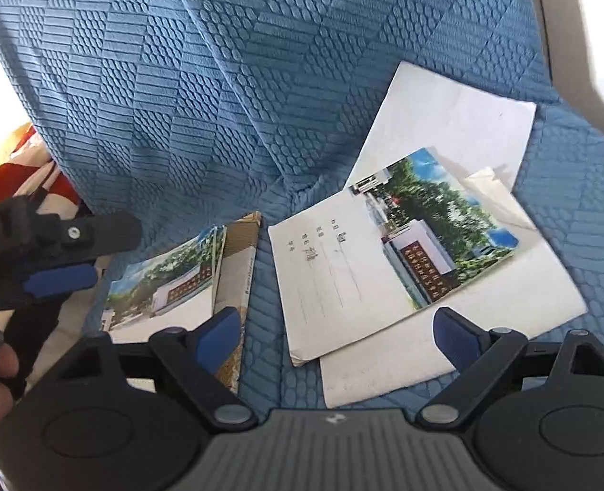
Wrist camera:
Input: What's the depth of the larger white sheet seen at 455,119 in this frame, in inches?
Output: In camera coordinates, the larger white sheet seen at 455,119 has a depth of 13.4 in.
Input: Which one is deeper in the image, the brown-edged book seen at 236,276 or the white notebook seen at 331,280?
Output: Given the white notebook seen at 331,280 and the brown-edged book seen at 236,276, the farther one from the lens is the brown-edged book.
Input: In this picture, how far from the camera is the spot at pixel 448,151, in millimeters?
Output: In camera coordinates, the spot at pixel 448,151 has a depth of 329 mm.
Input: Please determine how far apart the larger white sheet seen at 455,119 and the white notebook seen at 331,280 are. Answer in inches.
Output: Between the larger white sheet seen at 455,119 and the white notebook seen at 331,280, the distance is 8.7 in.
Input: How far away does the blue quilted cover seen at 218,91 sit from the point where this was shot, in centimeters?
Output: The camera sees the blue quilted cover seen at 218,91 at a depth of 35.8 cm.
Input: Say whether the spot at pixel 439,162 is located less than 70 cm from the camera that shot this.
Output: Yes
